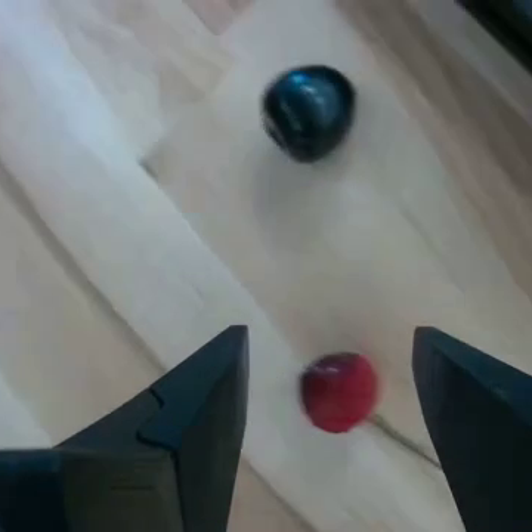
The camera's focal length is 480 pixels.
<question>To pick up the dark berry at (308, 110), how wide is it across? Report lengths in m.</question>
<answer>0.023 m</answer>
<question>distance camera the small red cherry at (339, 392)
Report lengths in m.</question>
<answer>0.126 m</answer>
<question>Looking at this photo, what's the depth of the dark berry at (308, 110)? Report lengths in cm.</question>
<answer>12.0 cm</answer>
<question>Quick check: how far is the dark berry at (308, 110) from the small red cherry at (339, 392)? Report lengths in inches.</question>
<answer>2.8 in</answer>
